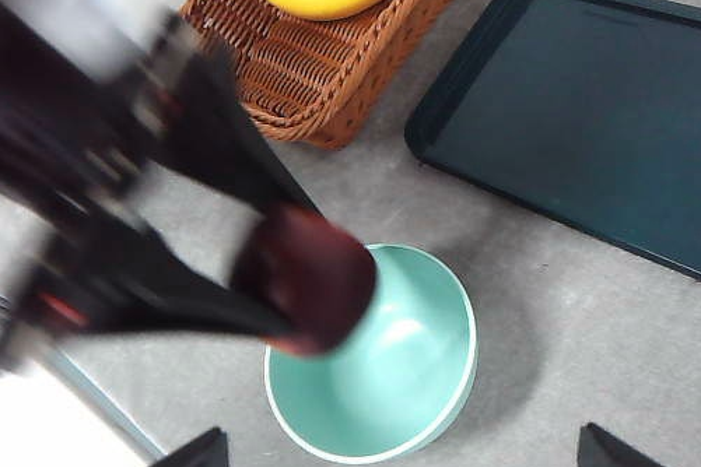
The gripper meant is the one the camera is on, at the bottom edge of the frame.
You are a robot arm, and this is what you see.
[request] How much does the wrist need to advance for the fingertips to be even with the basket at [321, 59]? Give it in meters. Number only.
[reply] 0.429
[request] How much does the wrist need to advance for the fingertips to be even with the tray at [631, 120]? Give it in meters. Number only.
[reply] 0.294
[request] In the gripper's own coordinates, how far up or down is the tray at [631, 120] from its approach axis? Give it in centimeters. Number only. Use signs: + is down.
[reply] -3.1
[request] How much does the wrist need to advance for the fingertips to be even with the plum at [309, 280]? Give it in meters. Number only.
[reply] 0.121
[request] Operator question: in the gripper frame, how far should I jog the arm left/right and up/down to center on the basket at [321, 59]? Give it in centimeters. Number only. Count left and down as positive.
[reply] (6.5, -6.5)
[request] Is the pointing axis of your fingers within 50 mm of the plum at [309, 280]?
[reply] Yes.
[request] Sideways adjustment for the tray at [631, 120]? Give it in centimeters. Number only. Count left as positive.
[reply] -13.9
